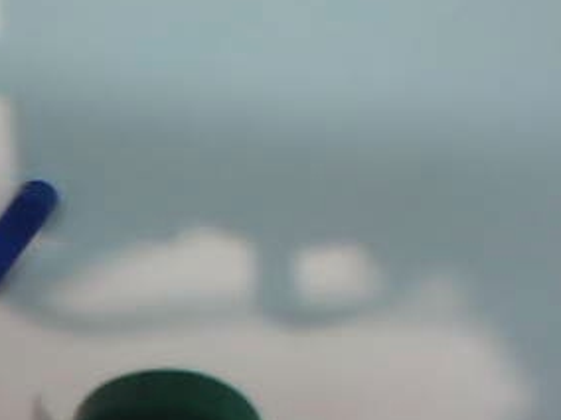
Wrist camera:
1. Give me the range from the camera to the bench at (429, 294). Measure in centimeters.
18 centimeters.
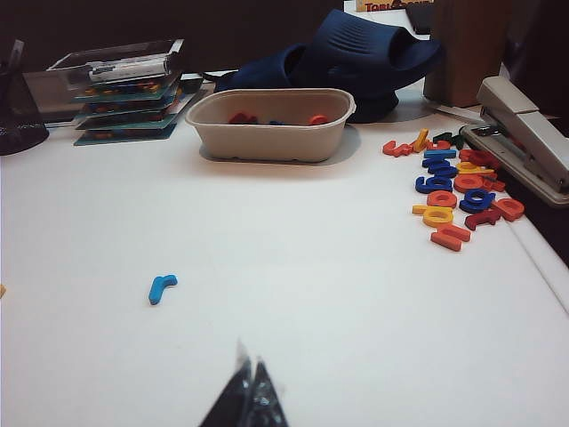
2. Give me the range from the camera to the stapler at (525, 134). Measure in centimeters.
36 centimeters.
